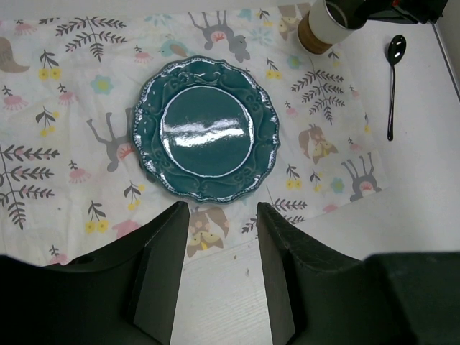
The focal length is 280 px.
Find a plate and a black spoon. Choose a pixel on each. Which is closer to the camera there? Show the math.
Plate: at (206, 126), depth ≈ 39.3 cm
Black spoon: at (397, 48), depth ≈ 52.9 cm
Comparison: 39.3 < 52.9
Closer: plate
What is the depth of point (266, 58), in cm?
44.6
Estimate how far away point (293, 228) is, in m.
0.10
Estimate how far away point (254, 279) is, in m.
0.39
